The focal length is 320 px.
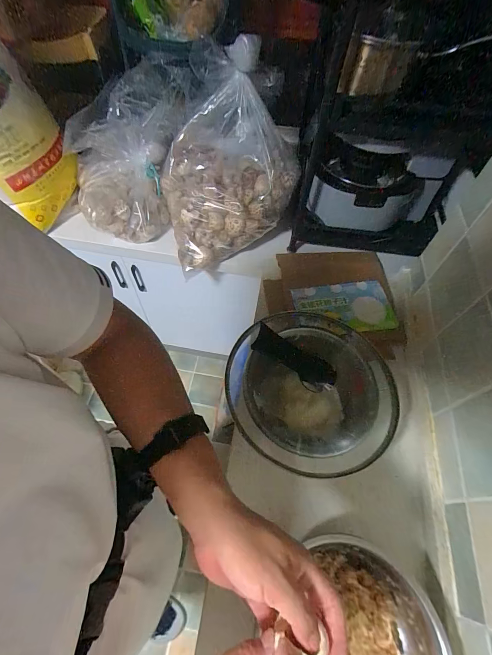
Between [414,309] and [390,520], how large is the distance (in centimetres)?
44.8

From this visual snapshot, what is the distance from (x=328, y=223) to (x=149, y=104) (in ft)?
1.95

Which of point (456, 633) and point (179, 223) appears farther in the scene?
point (179, 223)

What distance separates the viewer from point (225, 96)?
72.5 centimetres

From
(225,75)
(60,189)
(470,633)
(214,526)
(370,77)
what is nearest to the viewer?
(214,526)

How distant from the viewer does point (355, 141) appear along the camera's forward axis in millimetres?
691

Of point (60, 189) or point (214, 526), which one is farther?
point (60, 189)

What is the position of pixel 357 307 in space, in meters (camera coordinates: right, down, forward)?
(0.282, -0.054, 0.811)

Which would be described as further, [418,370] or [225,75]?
[225,75]

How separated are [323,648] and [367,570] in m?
0.30

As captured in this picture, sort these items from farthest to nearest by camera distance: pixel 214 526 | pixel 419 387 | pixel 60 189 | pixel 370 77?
1. pixel 60 189
2. pixel 419 387
3. pixel 370 77
4. pixel 214 526

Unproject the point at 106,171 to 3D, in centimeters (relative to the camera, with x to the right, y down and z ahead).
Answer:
(-39.9, -45.0, 87.3)

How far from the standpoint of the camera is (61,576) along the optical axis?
0.26 m

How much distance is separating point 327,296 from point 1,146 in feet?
2.90

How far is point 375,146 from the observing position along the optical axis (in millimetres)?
695

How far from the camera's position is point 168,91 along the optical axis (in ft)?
2.68

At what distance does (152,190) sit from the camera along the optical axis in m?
0.88

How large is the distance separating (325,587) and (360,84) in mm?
756

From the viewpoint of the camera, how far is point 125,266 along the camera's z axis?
105.8cm

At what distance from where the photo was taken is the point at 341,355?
645 millimetres

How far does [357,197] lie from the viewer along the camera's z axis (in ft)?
2.50

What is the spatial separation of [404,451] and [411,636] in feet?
0.87

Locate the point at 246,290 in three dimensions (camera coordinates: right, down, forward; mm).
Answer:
(0, -142, 1158)
